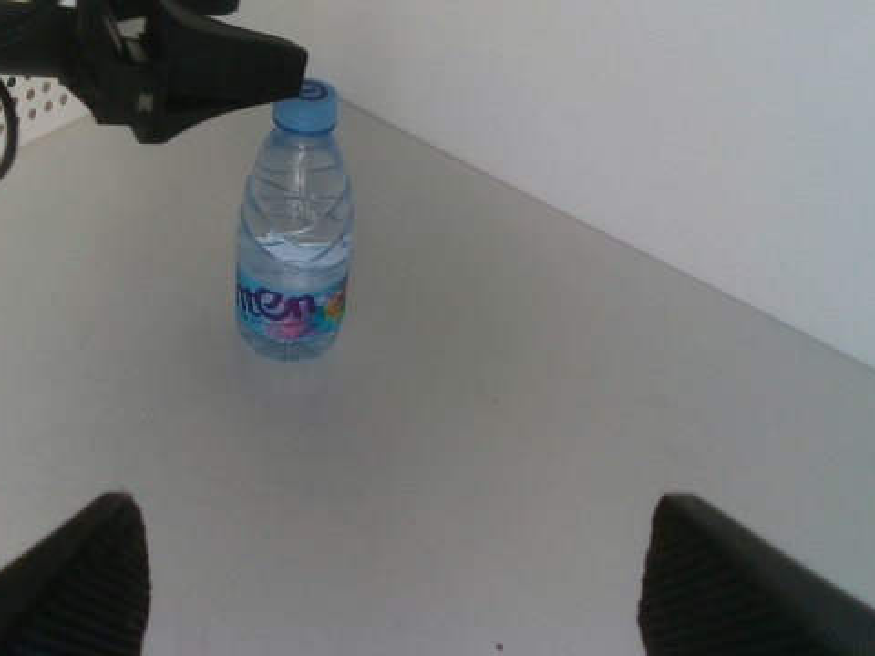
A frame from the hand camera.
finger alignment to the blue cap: 0.032 metres to the left; 0.030 metres up
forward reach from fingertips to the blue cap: 0.312 metres
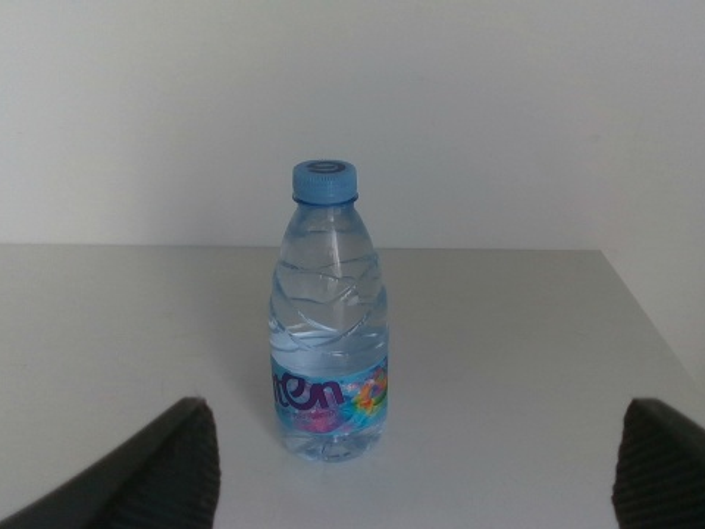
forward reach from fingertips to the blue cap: 0.214 metres
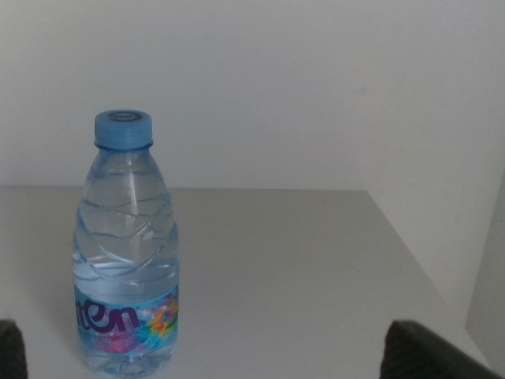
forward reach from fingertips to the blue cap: 0.213 metres
